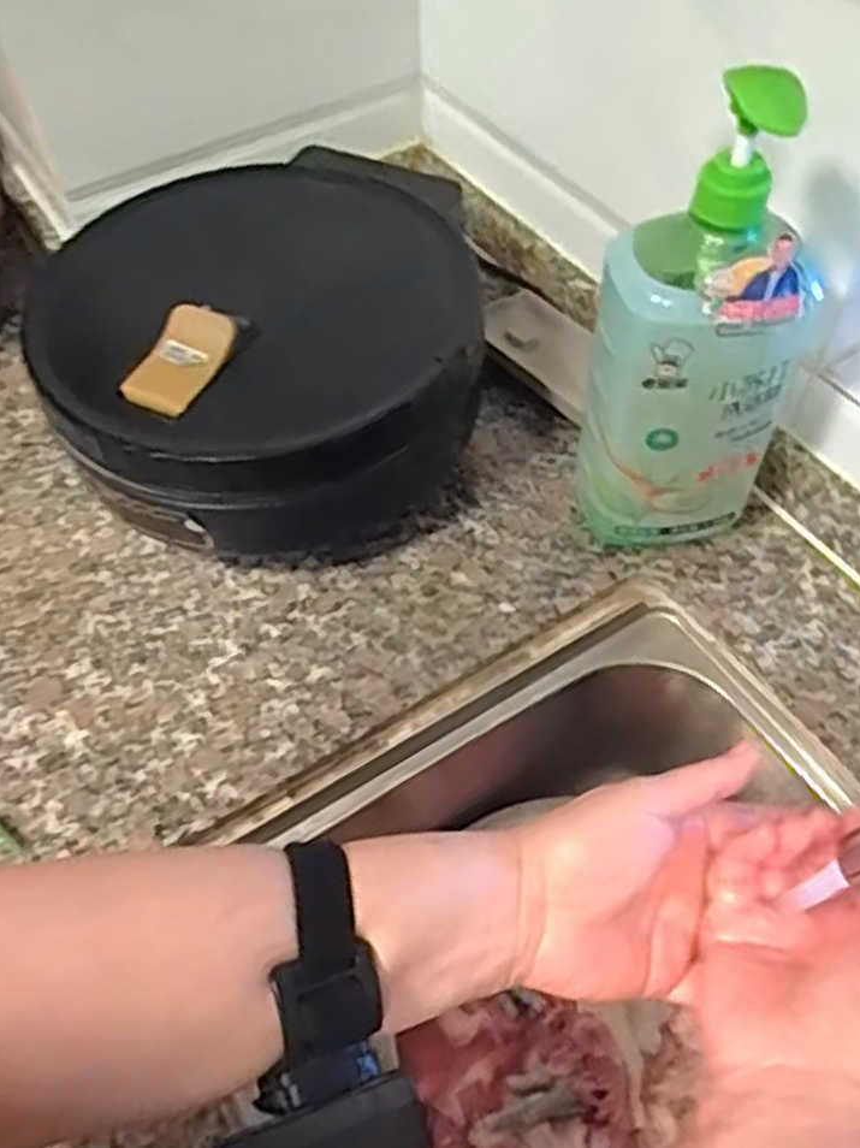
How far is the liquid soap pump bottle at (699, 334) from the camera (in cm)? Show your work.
Endpoints: (745, 65), (677, 543)
Actual size: about 27.3 cm
Size in pixels = sqrt((745 - 677)^2 + (543 - 65)^2) = 483 px
Focal length: about 930 px
Depth = focal length * actual size / size in pixels = 930 * 27.3 / 483 = 52.6 cm
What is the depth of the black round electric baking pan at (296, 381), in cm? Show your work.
Endpoints: (22, 353), (484, 353)
Actual size: about 31.7 cm
Size in pixels = 484 - 22 = 462 px
Depth = focal length * actual size / size in pixels = 930 * 31.7 / 462 = 63.8 cm
